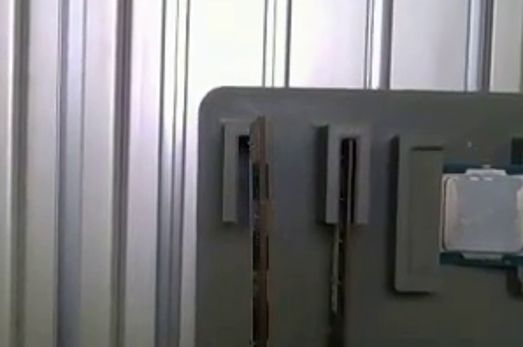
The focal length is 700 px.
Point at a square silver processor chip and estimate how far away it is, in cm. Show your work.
Location: (485, 202)
Opposite edges: (489, 167), (489, 260)
Apparent span = 260 - 167 = 93 px
True span ≈ 3.4 cm
Distance from the camera = focal length * true span / apparent span = 700 * 3.4 / 93 = 25.6 cm
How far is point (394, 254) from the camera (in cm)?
25.5
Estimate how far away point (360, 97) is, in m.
0.258
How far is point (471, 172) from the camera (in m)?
0.253
